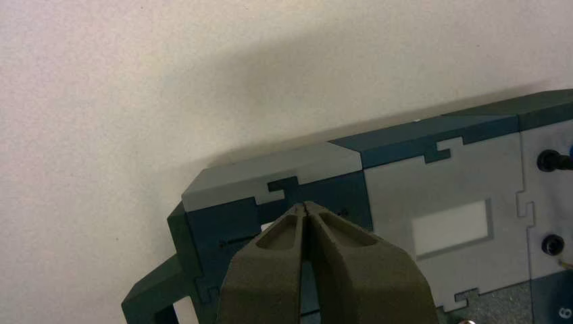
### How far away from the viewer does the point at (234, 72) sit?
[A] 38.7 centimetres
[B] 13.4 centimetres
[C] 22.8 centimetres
[C] 22.8 centimetres

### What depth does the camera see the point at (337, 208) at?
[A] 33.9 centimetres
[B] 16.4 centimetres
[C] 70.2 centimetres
[B] 16.4 centimetres

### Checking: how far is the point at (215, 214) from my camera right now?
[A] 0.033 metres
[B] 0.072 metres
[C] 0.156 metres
[C] 0.156 metres

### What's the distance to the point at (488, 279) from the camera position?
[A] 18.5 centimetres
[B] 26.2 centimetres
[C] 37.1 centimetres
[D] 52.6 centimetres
[A] 18.5 centimetres

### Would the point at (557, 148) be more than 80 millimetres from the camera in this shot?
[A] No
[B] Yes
[B] Yes

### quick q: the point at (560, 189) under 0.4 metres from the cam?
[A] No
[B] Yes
[B] Yes

